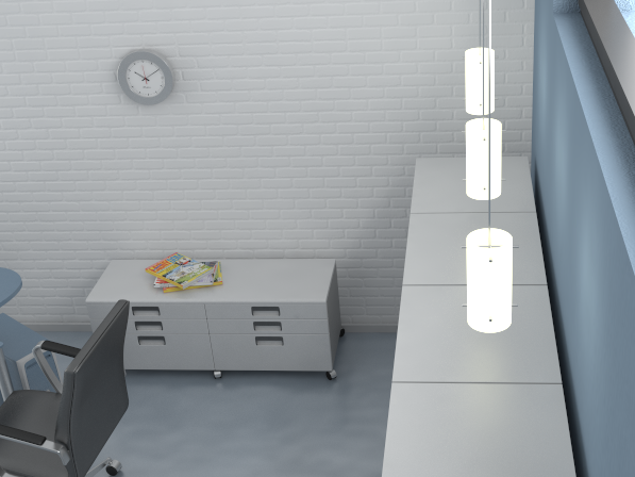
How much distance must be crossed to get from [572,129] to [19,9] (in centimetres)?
298

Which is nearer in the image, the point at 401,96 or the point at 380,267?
the point at 401,96

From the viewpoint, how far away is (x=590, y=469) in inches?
97.2

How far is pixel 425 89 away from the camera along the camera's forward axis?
4538mm

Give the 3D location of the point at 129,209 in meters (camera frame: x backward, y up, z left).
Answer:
(-5.09, 0.16, 1.00)

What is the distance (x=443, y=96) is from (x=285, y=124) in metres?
0.80

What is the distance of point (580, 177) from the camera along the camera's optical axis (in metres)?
2.62

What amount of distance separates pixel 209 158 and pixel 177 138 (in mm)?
188

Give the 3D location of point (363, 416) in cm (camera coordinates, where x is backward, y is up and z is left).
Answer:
(-460, -86, -22)

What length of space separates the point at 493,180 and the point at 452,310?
47 cm

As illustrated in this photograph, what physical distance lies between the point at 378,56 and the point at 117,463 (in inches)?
88.4

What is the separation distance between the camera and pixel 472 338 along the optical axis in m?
3.11

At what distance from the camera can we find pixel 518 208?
390 centimetres

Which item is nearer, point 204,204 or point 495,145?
point 495,145

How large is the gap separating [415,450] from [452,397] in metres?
0.26

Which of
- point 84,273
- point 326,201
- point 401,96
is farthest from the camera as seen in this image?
point 84,273

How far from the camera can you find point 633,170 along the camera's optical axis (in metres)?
2.17

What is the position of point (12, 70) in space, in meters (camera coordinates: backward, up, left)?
(-4.79, 0.84, 1.53)

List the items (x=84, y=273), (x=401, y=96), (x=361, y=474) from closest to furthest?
(x=361, y=474)
(x=401, y=96)
(x=84, y=273)

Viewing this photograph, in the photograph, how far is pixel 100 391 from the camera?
12.7 feet

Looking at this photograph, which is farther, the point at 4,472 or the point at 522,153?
the point at 522,153

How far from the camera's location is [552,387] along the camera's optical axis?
2.85 metres

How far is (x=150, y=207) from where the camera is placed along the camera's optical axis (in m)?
5.07
